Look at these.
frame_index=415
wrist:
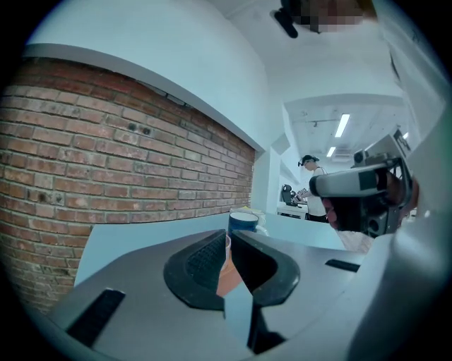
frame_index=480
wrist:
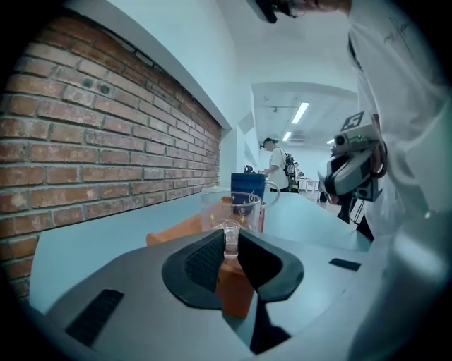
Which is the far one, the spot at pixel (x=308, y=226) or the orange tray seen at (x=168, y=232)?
the spot at pixel (x=308, y=226)
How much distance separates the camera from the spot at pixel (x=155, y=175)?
approximately 44.5 cm
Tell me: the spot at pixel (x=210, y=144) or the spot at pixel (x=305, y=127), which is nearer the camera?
the spot at pixel (x=210, y=144)
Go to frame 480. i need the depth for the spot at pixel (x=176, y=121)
approximately 53.6 cm
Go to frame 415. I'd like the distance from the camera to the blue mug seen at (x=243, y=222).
approximately 22.4 cm
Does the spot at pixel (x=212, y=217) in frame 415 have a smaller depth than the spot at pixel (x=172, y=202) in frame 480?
no
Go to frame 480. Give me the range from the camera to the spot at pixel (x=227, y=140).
approximately 113.5 cm
